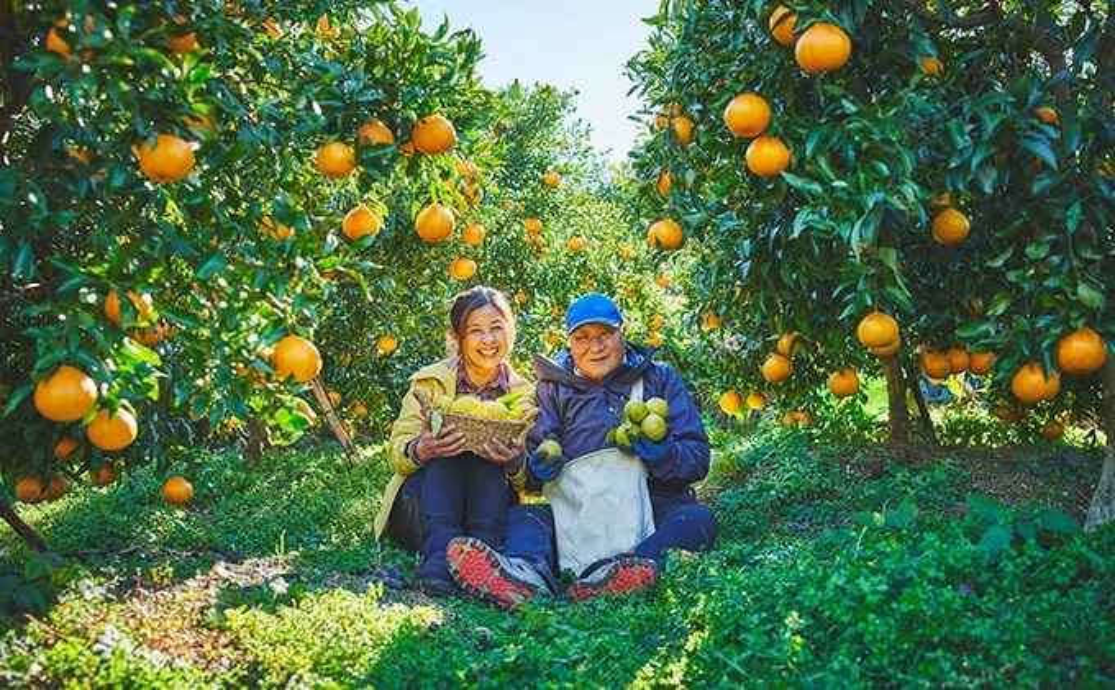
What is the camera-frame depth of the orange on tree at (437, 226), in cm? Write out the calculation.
Edges: (414, 223), (455, 223)
Actual size across the view: about 16.4 cm
Apparent size = 455 - 414 = 41 px
Focal length: about 980 px
Distance from the camera = focal length * actual size / apparent size = 980 * 16.4 / 41 = 392.0 cm
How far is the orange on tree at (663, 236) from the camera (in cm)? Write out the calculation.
Edges: (647, 235), (684, 235)
Actual size across the view: about 16.0 cm
Apparent size = 684 - 647 = 37 px
Distance from the camera = focal length * actual size / apparent size = 980 * 16.0 / 37 = 423.8 cm
